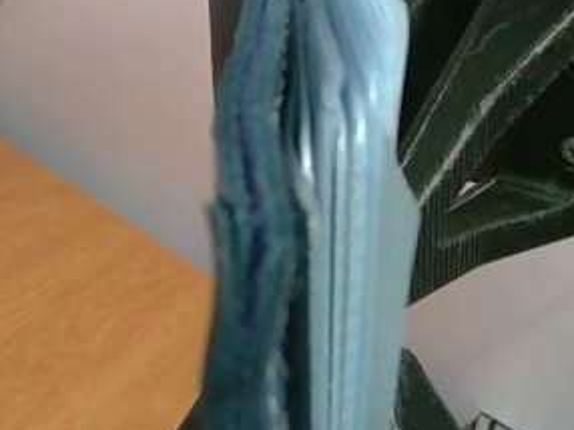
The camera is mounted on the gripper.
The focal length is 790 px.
[request] i need the depth for the spot at (558,151)
[reply] Approximately 0.158 m.
[request] what is distance between the spot at (310,67) and the spot at (95,254)
[reply] Approximately 0.764 m.
[request] Can you estimate how far the spot at (155,121) is from the spot at (47,37)?
[reply] Approximately 0.164 m.
[request] Looking at this photo, is the spot at (310,324) or the spot at (47,37) farther from where the picture was taken?
[reply] The spot at (47,37).
[request] Which is farther out, the spot at (155,121) or the spot at (310,67)?
[reply] The spot at (155,121).
[request] please estimate depth for the spot at (95,254)
[reply] Approximately 0.805 m.
[request] Estimate the distance from the camera to the spot at (442,362).
[reply] Approximately 0.869 m.
